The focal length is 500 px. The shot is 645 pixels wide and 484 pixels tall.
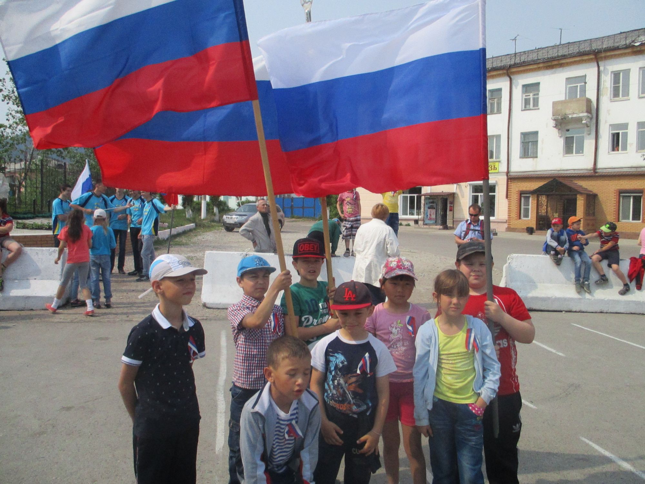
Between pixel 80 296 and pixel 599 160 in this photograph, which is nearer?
pixel 80 296

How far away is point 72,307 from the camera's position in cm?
865

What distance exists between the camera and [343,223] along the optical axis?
481 inches

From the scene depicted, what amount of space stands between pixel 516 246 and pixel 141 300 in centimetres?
1821

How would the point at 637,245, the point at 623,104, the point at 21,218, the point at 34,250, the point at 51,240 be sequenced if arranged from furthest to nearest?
1. the point at 623,104
2. the point at 637,245
3. the point at 21,218
4. the point at 51,240
5. the point at 34,250

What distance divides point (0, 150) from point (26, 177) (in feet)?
6.35

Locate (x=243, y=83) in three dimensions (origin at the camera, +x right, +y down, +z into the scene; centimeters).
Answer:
(-51, -103, 321)

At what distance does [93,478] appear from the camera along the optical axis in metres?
3.49

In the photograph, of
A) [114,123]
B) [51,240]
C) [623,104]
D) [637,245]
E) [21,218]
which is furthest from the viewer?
[623,104]

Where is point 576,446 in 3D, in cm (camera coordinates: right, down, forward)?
(208, 167, 406)

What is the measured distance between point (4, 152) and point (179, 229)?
9023mm

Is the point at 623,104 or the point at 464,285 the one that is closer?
the point at 464,285

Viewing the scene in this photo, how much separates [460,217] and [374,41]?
38.6 m

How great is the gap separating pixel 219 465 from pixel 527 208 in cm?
3694

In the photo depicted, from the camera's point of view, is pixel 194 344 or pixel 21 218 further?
pixel 21 218

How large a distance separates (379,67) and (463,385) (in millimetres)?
2277

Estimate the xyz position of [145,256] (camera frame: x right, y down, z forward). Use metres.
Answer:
(-3.83, 0.32, 10.78)

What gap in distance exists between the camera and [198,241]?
2130 centimetres

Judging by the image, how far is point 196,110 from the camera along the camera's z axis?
333 centimetres

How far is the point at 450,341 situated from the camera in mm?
2957

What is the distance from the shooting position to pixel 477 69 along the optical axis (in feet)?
10.8

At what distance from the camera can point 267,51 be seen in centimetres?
364

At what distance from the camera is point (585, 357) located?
6434mm
